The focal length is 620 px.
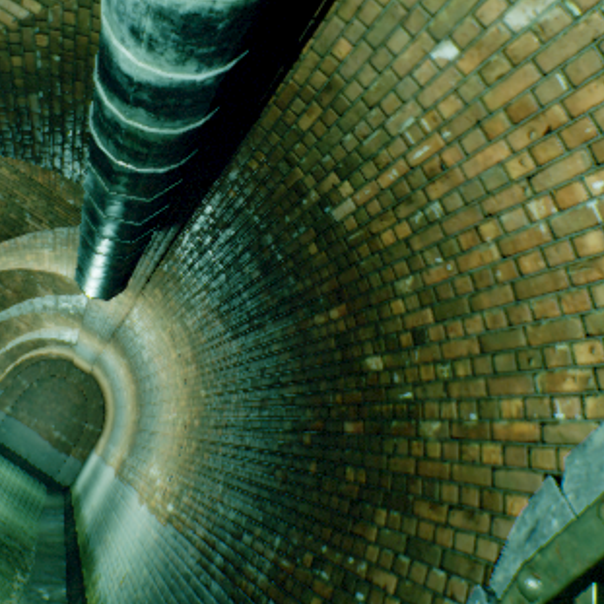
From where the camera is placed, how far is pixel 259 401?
20.8 feet

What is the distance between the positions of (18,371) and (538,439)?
88.5 ft

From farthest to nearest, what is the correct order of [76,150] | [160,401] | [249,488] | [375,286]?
[160,401] > [249,488] > [76,150] > [375,286]

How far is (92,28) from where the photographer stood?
365 centimetres

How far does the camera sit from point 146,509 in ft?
32.6

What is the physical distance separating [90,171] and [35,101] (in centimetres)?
151

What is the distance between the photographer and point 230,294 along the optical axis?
6.53 meters

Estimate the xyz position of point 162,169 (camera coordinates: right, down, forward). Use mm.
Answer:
(-744, -702, 3186)

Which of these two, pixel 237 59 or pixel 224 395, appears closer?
pixel 237 59

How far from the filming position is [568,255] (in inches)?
102

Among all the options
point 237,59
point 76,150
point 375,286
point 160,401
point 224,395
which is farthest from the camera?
point 160,401

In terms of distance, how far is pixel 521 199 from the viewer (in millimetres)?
2714

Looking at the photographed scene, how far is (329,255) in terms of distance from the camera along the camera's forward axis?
14.3ft

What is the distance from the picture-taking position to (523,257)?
2.80m

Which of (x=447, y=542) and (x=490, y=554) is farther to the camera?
(x=447, y=542)

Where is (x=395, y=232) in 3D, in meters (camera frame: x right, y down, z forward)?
(0.49, -0.41, 3.58)

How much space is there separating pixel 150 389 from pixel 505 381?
11.3 meters

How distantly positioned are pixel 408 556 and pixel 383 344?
1.10 meters

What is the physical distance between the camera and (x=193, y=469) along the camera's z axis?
8452 millimetres

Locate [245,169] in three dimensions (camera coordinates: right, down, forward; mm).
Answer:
(-426, -1000, 4600)

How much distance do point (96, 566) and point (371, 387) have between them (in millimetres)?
9005

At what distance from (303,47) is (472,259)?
1358mm

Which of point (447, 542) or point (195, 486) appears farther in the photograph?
point (195, 486)
